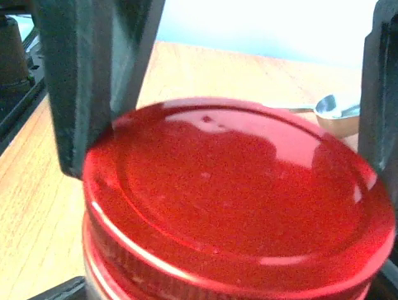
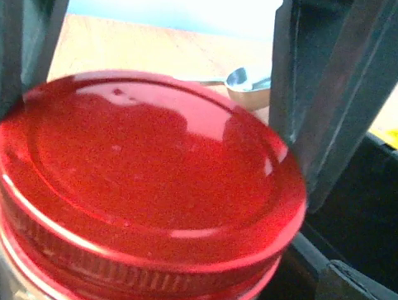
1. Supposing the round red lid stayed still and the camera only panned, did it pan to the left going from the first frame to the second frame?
no
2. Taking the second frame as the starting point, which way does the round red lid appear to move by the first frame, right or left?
right
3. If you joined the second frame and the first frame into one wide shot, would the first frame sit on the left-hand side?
yes
